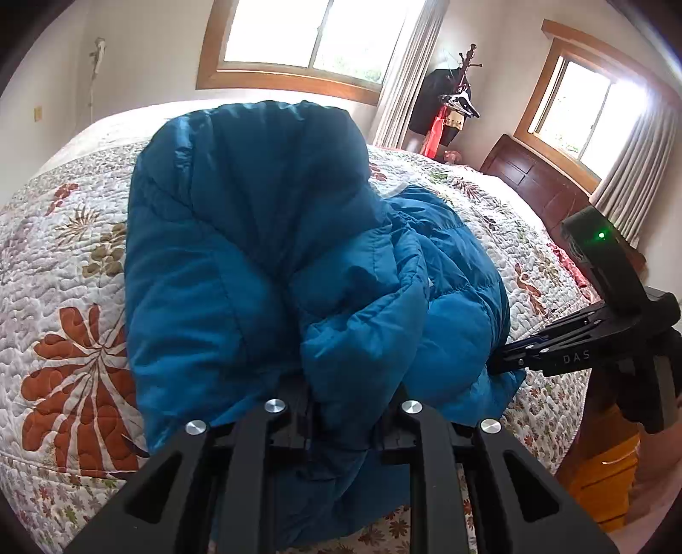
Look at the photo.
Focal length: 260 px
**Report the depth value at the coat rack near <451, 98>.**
164.3cm

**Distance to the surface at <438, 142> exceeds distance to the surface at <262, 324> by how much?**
187.7cm

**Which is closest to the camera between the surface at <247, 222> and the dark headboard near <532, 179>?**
The surface at <247, 222>

